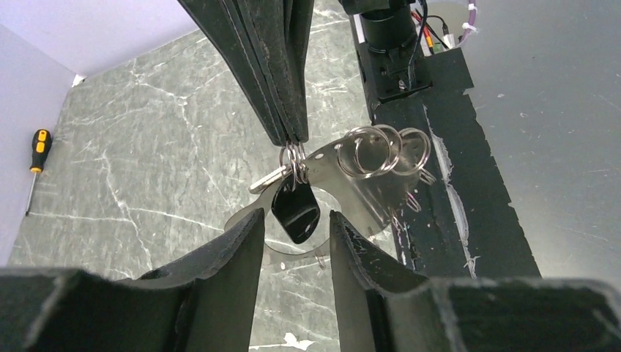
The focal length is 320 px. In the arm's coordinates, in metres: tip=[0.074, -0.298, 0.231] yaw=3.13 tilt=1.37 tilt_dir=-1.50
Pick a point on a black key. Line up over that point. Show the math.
Black key: at (296, 212)
Where the gripper would land: (296, 215)
Offset right in the image ≈ 0.004 m
Offset up in the image ≈ -0.002 m
Image right, in the arm's axes = (cos(yaw), sin(yaw)) = (cos(3.13), sin(3.13)) = (-1.000, 0.012)
Image up, in the arm's axes = (-sin(yaw), cos(yaw)) = (-0.012, -1.000)
Move = offset right × image right + offset up × image up = 0.004 × (-1.000, 0.012) + (-0.002) × (-0.012, -1.000) = (-0.004, 0.002) m
Goal = tip + move = (0.074, -0.298) + (-0.004, 0.002) = (0.070, -0.296) m
Length of the move = √((-0.004)² + 0.002²) = 0.004 m
Lined up before moving (within 0.02 m)? 0.004 < 0.02, so yes
